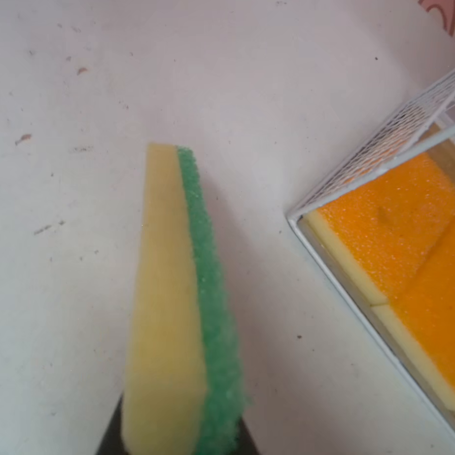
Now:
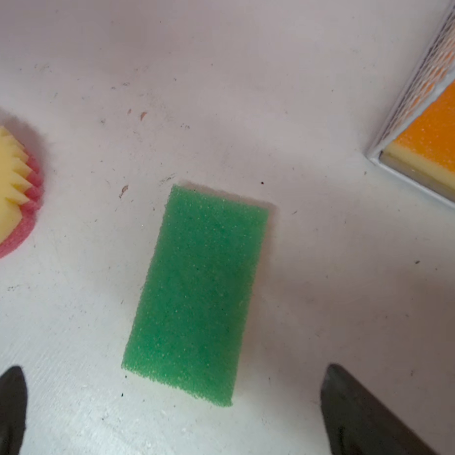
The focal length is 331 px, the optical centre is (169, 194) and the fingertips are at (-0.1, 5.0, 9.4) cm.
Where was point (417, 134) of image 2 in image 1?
[339, 212]
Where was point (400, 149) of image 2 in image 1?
[319, 220]
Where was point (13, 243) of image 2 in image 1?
out of view
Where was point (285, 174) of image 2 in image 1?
[207, 201]
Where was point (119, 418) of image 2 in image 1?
out of view
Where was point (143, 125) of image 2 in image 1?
[77, 80]
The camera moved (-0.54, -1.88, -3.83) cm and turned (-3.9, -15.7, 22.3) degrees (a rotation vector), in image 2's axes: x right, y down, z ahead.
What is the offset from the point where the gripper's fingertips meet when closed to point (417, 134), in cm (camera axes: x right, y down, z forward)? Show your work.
Match in image 1: (339, 212)
Lens distortion: small
Without the rotation = (339, 212) rotated by (3.9, 15.7, -22.3) degrees = (463, 91)
Disparity in x = 463 - 417 = 46 px
Pixels from centre = 463 - 169 = 294 px
Depth = (focal length * move right - pixels from centre * move ahead) / disparity = (331 * (-0.54) - 294 * (-3.83)) / 46 = (-178.74 - (-1126.02)) / 46 = 947.28 / 46 = 20.6 cm
Right of the camera ≈ 15.5 cm
Down from the camera ≈ -3.5 cm
From the fingertips = (right, down, depth) - fingertips = (15.5, -3.5, 20.6) - (-0.1, 5.0, 9.4) = (15.6, -8.5, 11.2) cm
Is that point where the fingertips would close? no
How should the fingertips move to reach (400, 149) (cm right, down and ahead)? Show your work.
Match in image 1: (319, 220)
Lens distortion: small
Without the rotation = (319, 220) rotated by (3.9, 15.7, -22.3) degrees = (439, 111)
Disparity in x = 439 - 400 = 39 px
Pixels from centre = 439 - 169 = 270 px
Depth = (focal length * move right - pixels from centre * move ahead) / disparity = (331 * (-0.54) - 270 * (-3.83)) / 39 = (-178.74 - (-1034.1)) / 39 = 855.36 / 39 = 21.9 cm
Right of the camera ≈ 15.4 cm
Down from the camera ≈ -2.8 cm
From the fingertips = (right, down, depth) - fingertips = (15.4, -2.8, 21.9) - (-0.1, 5.0, 9.4) = (15.5, -7.8, 12.5) cm
Is that point where the fingertips would close? no
